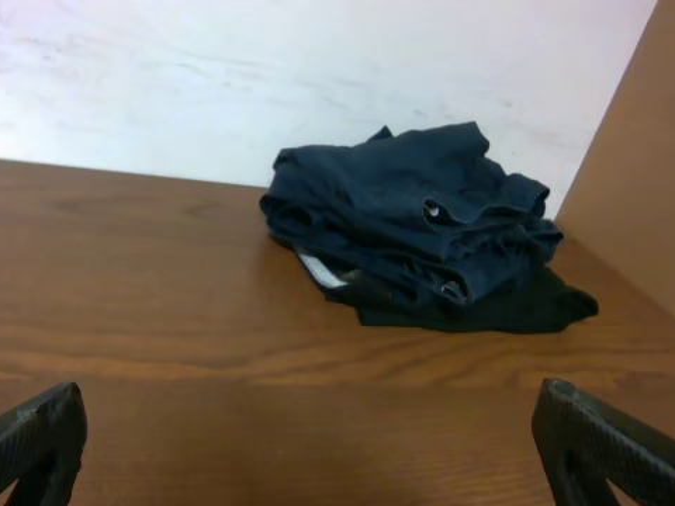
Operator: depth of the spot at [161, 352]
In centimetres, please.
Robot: 32.8 centimetres, roughly.
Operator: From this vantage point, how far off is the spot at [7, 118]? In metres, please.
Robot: About 0.513 metres from the camera.
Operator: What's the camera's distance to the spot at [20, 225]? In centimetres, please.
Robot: I'd estimate 42.3 centimetres.
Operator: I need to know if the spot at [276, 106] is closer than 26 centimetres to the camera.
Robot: Nope.
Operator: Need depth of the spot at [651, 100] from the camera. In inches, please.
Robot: Its depth is about 23.9 inches.
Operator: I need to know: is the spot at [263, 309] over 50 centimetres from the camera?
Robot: Nope.
